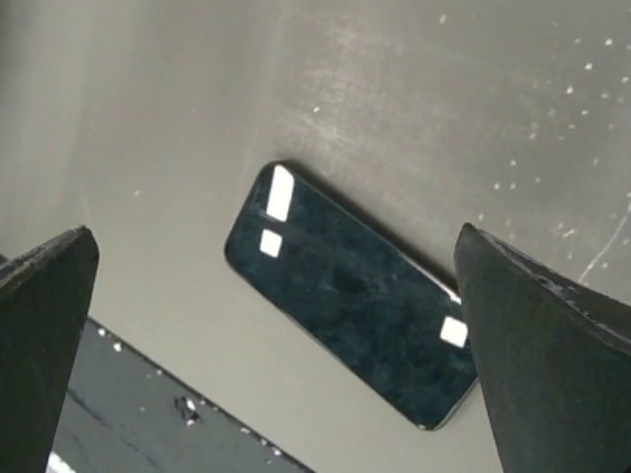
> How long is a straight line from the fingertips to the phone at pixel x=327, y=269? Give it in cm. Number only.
17.1
